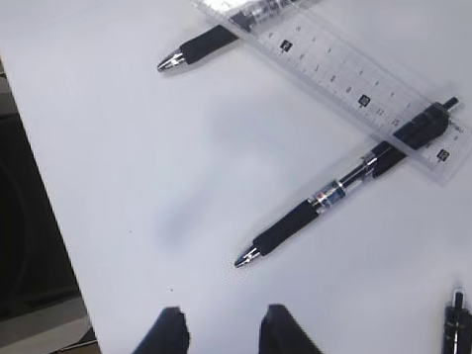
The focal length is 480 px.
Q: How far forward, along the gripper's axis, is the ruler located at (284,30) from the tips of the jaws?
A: 177 mm
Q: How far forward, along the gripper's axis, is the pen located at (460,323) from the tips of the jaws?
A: 117 mm
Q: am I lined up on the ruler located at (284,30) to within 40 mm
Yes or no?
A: no
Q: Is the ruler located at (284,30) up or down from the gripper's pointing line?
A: up
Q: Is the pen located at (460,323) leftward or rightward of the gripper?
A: right
